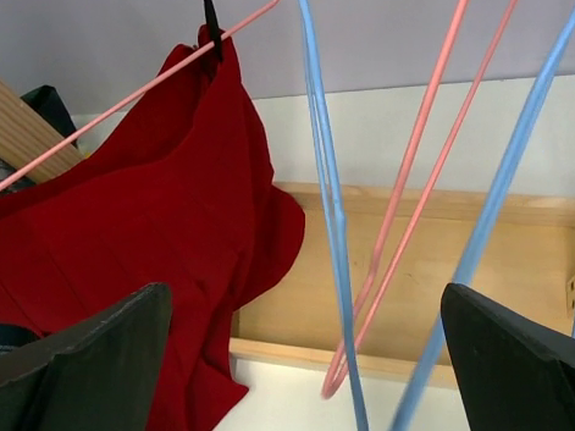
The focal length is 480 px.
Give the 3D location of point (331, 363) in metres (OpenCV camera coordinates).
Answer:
(0.050, 0.169, 0.539)

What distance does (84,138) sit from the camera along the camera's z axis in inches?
32.81

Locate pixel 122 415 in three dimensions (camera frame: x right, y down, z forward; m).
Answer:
(-0.038, 0.047, 0.111)

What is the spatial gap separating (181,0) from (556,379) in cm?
68.0

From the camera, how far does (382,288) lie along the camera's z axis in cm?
59.6

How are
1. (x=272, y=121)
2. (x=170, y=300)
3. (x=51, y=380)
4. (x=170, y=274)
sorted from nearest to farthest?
1. (x=51, y=380)
2. (x=170, y=300)
3. (x=170, y=274)
4. (x=272, y=121)

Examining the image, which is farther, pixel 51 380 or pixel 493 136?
pixel 493 136

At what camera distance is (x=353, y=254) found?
25.10 inches

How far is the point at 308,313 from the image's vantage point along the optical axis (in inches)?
24.07

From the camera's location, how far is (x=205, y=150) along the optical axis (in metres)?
0.385

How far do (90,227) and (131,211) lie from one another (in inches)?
1.28

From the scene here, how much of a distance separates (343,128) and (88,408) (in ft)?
2.263

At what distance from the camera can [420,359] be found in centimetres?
51.7

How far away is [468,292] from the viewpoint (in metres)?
0.129

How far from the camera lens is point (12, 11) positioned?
68.6 centimetres

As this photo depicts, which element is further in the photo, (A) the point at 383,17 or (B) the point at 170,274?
(A) the point at 383,17

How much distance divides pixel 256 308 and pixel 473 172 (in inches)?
14.00

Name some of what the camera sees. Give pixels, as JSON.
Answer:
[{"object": "small black clip", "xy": [210, 15]}]
